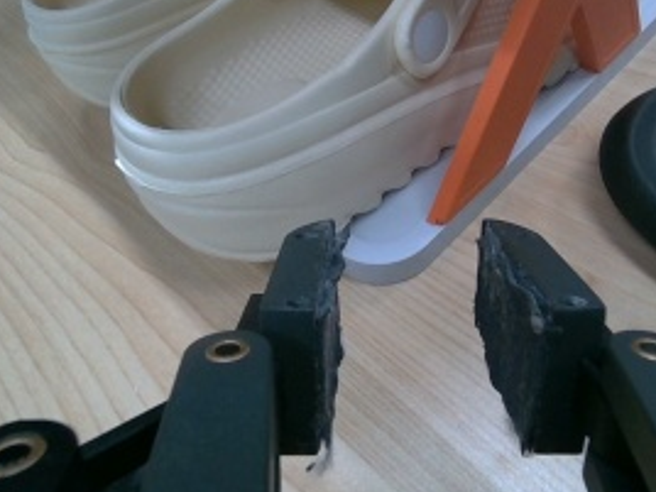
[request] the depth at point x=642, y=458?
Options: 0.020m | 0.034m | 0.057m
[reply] 0.057m
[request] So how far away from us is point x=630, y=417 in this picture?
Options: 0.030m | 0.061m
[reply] 0.061m
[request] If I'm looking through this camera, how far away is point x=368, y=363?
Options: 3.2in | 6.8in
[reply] 6.8in
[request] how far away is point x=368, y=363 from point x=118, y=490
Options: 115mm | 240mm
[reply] 115mm
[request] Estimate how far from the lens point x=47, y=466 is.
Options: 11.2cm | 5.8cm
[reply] 5.8cm
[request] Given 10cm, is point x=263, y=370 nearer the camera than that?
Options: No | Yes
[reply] Yes
